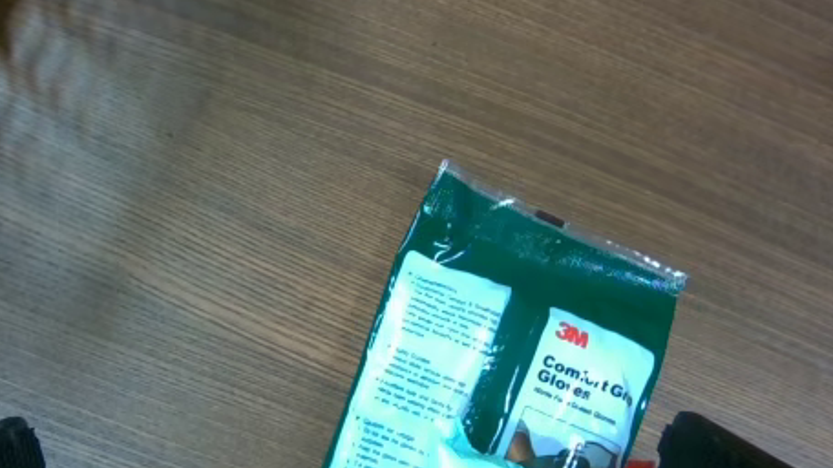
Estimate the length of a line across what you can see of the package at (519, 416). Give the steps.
True size ≈ 12.7 cm
Endpoints: (363, 362), (626, 454)
Size in pixels = √((626 - 363)² + (454 - 362)²) = 279 px
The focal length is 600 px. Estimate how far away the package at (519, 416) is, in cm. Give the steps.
Distance = focal length × true size / size in pixels = 600 × 12.7 / 279 = 27.3 cm
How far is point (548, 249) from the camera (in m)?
0.283
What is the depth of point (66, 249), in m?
0.274
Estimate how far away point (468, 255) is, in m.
0.276
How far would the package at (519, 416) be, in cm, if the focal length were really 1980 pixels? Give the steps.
Distance = focal length × true size / size in pixels = 1980 × 12.7 / 279 = 90.1 cm
